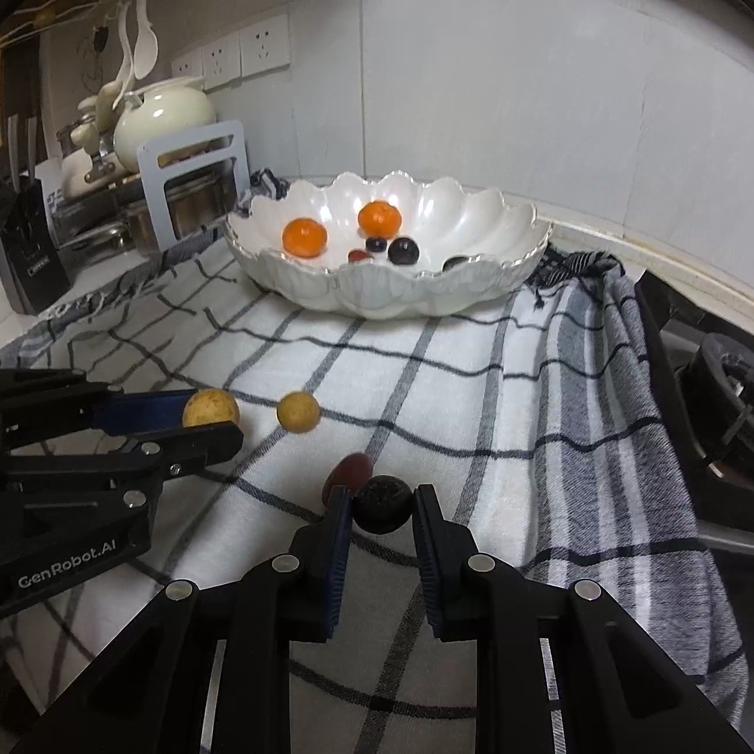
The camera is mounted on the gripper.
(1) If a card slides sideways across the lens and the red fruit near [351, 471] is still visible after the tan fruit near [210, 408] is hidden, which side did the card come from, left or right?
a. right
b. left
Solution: b
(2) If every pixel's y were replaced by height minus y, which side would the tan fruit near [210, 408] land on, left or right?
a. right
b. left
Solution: b
